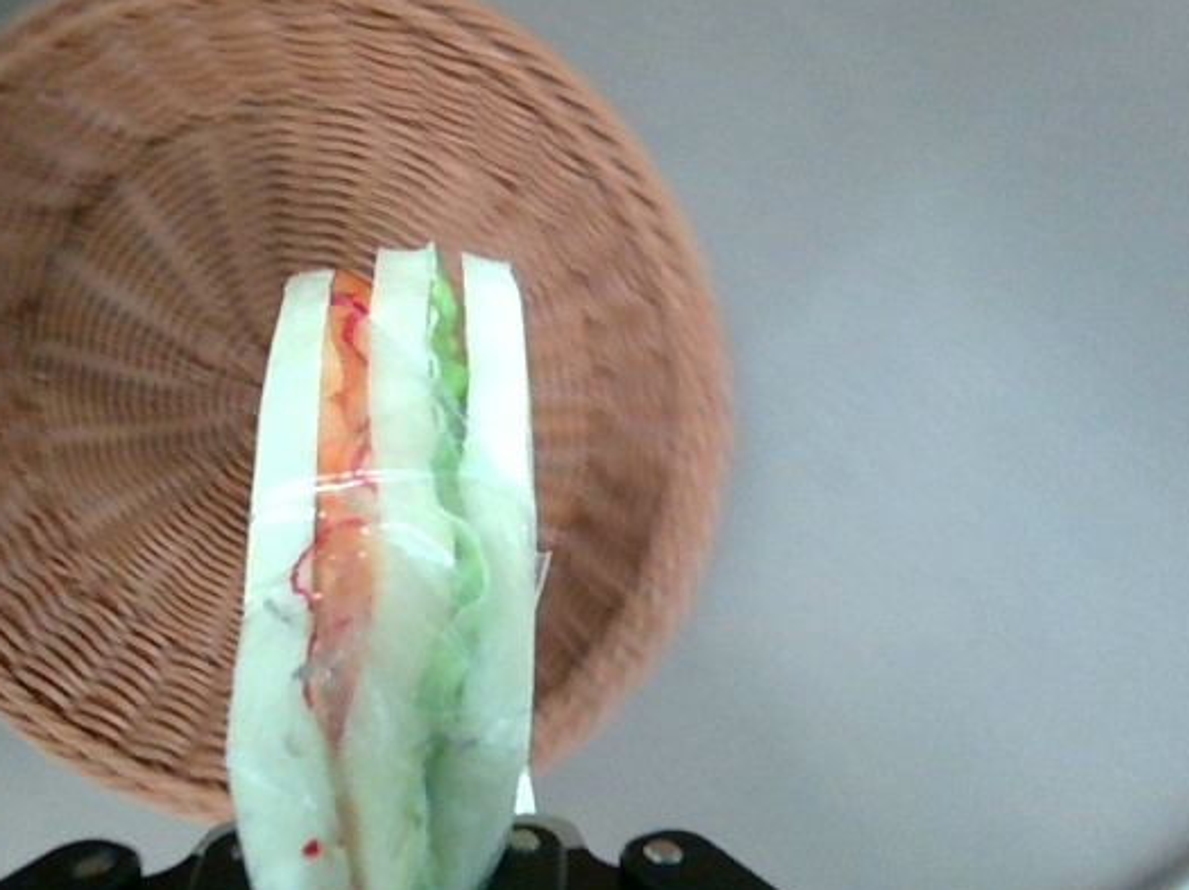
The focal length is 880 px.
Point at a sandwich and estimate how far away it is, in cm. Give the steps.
Pixel: (386, 619)
Edges: (243, 594), (535, 608)
Span in pixels = sqrt((535 - 243)^2 + (608 - 594)^2) = 292 px
Physical span ≈ 3.9 cm
Distance from the camera = focal length * physical span / span in pixels = 880 * 3.9 / 292 = 11.8 cm
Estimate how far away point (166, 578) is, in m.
0.34
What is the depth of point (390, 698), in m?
0.11
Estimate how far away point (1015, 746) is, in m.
0.35
